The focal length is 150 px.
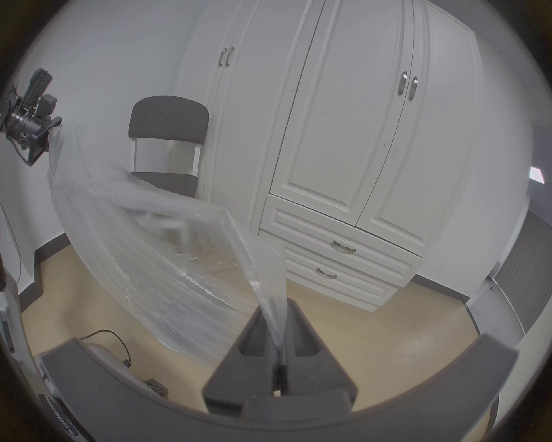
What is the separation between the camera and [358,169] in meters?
0.499

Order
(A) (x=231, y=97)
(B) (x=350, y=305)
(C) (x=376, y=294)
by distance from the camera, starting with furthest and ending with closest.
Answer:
(B) (x=350, y=305) → (C) (x=376, y=294) → (A) (x=231, y=97)

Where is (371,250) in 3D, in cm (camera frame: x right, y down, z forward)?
(41.4, 12.7, 57.2)

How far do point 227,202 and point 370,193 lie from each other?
2.199 ft

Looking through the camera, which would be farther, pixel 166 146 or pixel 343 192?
pixel 166 146

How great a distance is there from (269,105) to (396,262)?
870 millimetres

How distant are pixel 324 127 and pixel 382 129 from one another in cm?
21.7

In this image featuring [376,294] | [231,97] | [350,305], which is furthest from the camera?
[350,305]

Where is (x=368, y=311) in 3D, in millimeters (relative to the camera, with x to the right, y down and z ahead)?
(557, 539, 718)

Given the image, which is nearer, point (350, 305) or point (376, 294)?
point (376, 294)

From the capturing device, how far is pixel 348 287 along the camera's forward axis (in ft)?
2.277

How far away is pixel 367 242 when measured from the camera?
56.8 cm

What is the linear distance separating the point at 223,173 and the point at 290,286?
69.2cm

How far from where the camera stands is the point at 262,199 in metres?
0.687

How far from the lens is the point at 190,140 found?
59.4 cm

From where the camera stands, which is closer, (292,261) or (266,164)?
(266,164)

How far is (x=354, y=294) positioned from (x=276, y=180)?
0.712 m

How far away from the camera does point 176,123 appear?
52.6 cm

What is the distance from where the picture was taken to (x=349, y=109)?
16.81 inches

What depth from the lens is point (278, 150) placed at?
57.8 centimetres

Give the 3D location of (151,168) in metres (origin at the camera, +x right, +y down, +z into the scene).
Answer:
(-0.969, -0.412, 0.912)

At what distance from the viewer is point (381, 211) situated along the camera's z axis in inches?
20.45

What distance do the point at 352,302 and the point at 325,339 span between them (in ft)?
0.944
